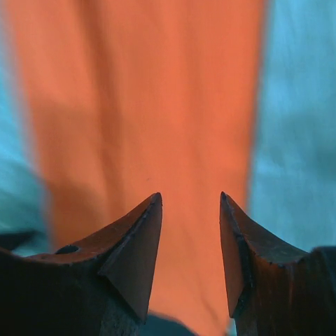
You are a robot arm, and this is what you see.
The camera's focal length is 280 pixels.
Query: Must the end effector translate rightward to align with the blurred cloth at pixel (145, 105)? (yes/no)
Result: No
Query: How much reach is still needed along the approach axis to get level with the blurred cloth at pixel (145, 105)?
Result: 9.4 centimeters
